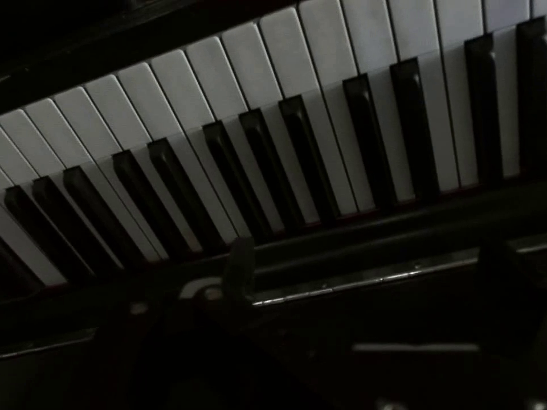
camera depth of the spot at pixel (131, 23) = 26 centimetres
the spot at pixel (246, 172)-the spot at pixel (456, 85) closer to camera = the spot at pixel (456, 85)
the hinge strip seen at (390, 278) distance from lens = 26 centimetres
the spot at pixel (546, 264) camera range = 24 centimetres
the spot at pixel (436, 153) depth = 27 centimetres
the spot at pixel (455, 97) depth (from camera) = 25 centimetres
